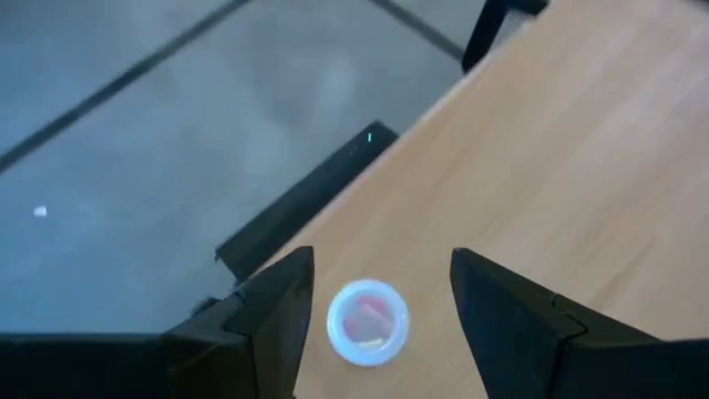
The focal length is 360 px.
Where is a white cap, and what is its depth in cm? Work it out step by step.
Pixel: (368, 311)
Edge pixels: (367, 279), (367, 366)
Size in the image = 366 - 279 = 87 px
Real size ~ 4.4 cm
Distance from the camera = focal length * real size / size in the image = 360 * 4.4 / 87 = 18.2 cm
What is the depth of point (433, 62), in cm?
142.2
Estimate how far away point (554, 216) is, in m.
0.216
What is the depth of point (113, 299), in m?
1.131
